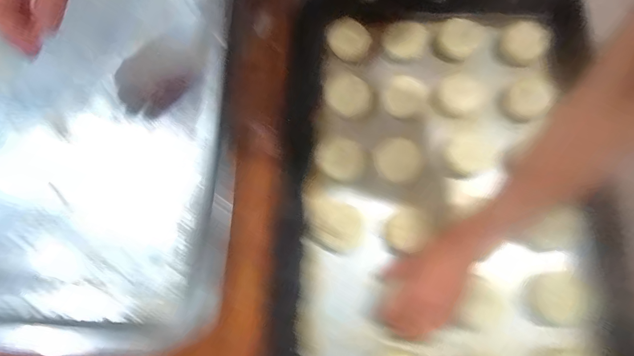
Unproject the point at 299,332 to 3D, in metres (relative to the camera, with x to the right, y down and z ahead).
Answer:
(-0.021, 0.187, 0.409)

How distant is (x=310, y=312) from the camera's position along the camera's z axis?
41.8 centimetres

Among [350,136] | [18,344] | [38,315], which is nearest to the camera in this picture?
[18,344]

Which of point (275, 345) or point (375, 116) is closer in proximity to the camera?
point (275, 345)

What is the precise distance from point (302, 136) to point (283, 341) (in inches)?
10.23

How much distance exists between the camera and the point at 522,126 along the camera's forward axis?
460mm

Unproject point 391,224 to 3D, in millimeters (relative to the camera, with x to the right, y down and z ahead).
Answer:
(94, 59, 427)

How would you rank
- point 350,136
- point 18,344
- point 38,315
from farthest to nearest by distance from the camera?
point 350,136 → point 38,315 → point 18,344

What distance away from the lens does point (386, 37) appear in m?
0.50

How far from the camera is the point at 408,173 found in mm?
449

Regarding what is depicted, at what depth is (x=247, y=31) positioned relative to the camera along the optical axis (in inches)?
17.90

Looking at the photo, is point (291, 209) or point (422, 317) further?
point (291, 209)

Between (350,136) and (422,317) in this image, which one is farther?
(350,136)

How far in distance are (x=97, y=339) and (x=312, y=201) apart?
0.858 feet

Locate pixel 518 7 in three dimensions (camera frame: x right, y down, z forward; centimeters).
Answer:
(31.0, -26.2, 51.9)

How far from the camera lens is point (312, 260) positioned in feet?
1.43

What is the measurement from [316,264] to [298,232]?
4.7cm

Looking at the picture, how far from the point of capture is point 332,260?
435 mm

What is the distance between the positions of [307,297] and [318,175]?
0.16m

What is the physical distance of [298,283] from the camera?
42.6 cm

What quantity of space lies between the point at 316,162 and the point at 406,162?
0.12 meters

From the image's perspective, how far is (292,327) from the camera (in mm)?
408

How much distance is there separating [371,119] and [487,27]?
0.22m
